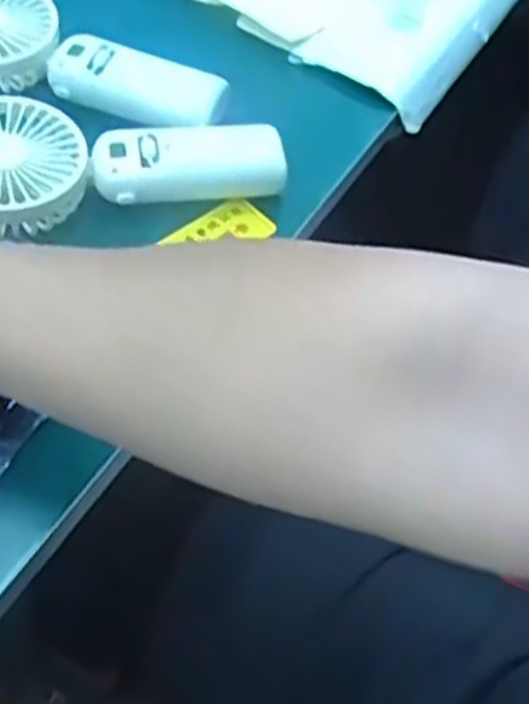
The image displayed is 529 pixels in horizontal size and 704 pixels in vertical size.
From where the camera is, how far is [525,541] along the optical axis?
259mm

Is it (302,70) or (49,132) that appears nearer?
(49,132)

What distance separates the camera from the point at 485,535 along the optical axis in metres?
0.265

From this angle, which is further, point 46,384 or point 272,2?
point 272,2

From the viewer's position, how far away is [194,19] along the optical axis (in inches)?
24.12

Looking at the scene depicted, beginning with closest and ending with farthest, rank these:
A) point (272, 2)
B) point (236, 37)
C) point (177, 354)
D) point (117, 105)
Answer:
point (177, 354)
point (117, 105)
point (236, 37)
point (272, 2)

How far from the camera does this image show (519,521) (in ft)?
0.843

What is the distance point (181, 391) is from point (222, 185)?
0.746 ft

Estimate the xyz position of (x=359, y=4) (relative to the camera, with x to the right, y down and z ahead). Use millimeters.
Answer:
(73, -269, 669)

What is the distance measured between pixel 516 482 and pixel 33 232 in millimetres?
321

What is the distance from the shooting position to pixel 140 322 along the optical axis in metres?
0.302

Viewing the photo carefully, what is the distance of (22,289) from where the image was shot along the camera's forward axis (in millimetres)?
316

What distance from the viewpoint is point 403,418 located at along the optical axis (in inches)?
10.42

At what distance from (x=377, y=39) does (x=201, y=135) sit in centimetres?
26.1

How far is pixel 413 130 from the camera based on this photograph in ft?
1.904

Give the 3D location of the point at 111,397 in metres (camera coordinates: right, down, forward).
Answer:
(-0.056, 0.017, 0.316)

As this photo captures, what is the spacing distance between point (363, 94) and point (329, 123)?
40 millimetres

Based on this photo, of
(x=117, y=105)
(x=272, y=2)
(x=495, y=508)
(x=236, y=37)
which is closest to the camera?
(x=495, y=508)

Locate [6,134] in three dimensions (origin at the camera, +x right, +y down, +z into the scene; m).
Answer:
(-0.148, -0.124, 0.494)

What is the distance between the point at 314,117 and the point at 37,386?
353 millimetres

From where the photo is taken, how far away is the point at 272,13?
71.8 cm

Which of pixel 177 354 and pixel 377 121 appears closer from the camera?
pixel 177 354

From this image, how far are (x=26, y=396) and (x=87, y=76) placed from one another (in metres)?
0.268
